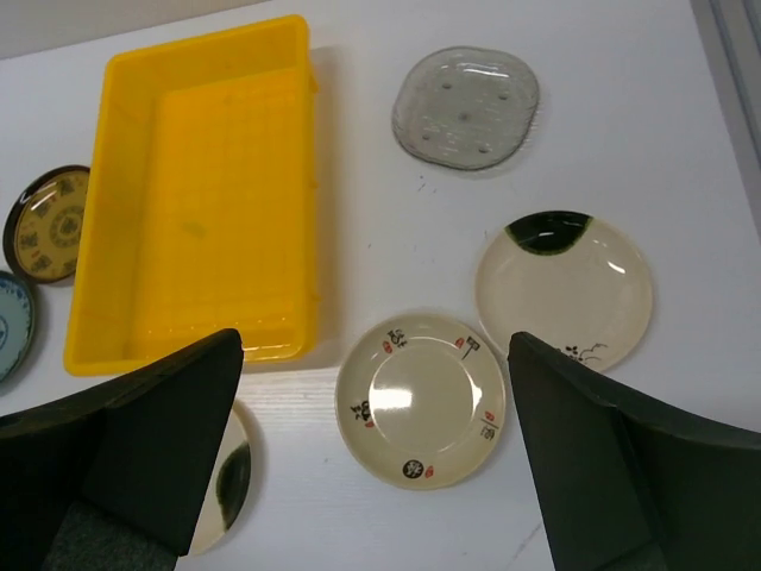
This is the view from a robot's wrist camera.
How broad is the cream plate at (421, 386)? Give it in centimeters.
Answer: 15.2 centimeters
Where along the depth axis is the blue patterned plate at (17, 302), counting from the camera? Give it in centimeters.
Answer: 54.0 centimeters
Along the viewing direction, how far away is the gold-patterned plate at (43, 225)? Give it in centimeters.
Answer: 56.5 centimeters
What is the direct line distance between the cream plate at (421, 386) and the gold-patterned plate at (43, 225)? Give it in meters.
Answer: 0.501 meters
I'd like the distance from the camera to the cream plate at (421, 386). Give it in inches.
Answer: 16.8 inches
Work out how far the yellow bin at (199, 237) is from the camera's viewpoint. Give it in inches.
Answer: 20.4 inches
